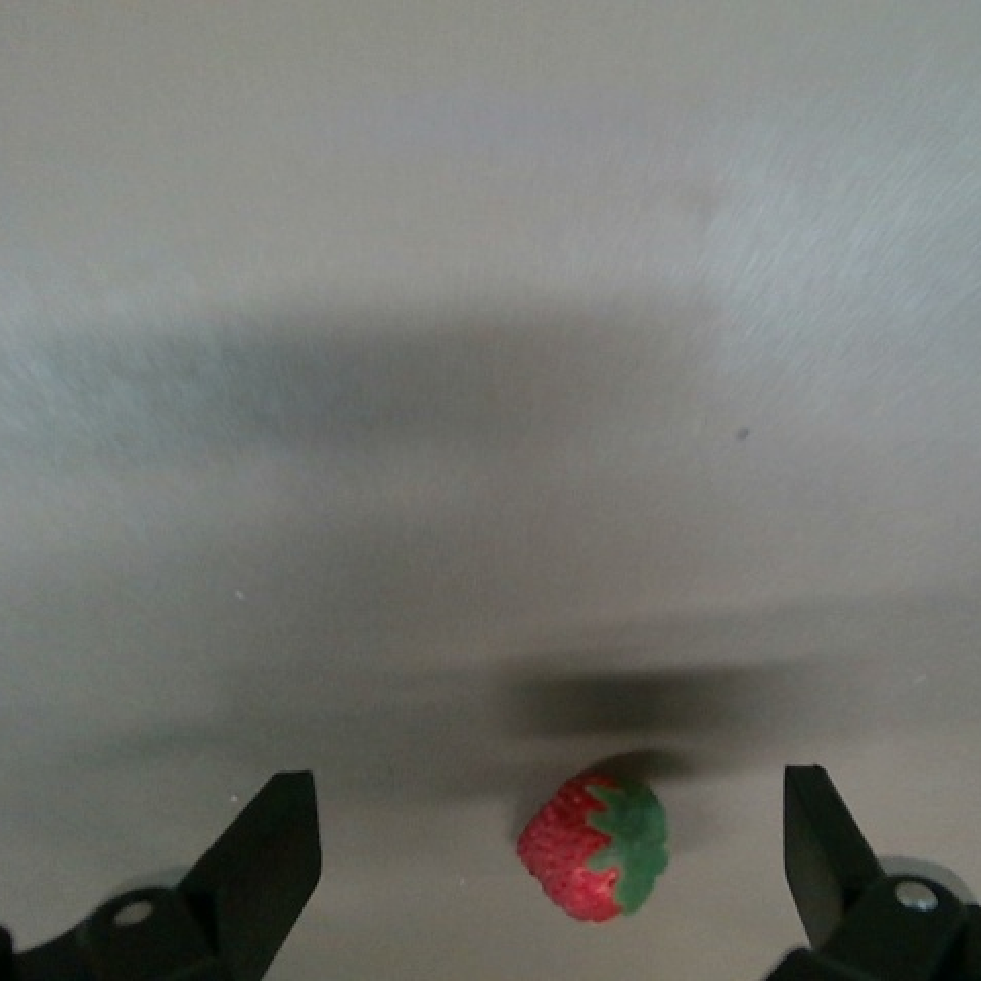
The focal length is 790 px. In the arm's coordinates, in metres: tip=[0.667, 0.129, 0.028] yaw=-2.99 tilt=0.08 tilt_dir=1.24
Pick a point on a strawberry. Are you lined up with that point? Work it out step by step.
Strawberry: at (591, 847)
Spot straight below the gripper: (563, 713)
Offset right in the image ≈ 0.008 m
Offset up in the image ≈ -0.021 m
Image right, in the arm's axes = (cos(yaw), sin(yaw)) = (cos(-2.99), sin(-2.99)) = (-0.989, -0.151)
Image up, in the arm's axes = (-sin(yaw), cos(yaw)) = (0.151, -0.989)
Move = offset right × image right + offset up × image up = 0.008 × (-0.989, -0.151) + (-0.021) × (0.151, -0.989) = (-0.011, 0.020) m
New position = tip + move = (0.667, 0.129) + (-0.011, 0.020) = (0.656, 0.149) m
Length of the move = √((-0.011)² + 0.020²) = 0.023 m
Lined up (within 0.02 m)? 0.023 ≥ 0.02, so no
